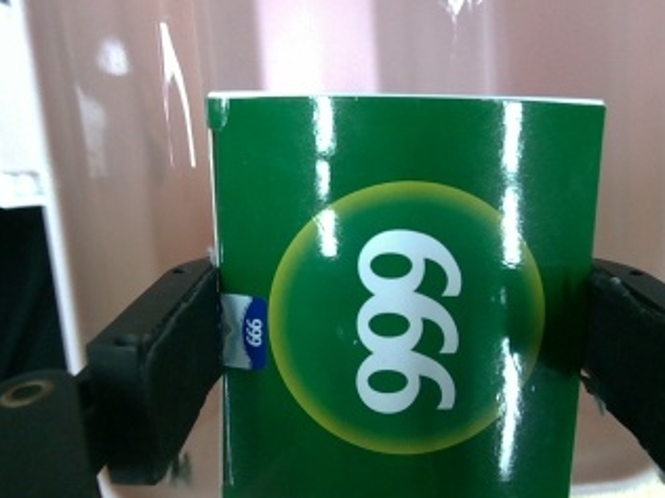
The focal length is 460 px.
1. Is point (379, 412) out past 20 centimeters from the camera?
No
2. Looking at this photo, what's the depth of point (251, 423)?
9.2 centimeters
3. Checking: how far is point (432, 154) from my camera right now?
8.1 centimeters
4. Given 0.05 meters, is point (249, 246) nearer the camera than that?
No
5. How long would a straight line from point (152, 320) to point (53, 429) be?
2.0 centimeters
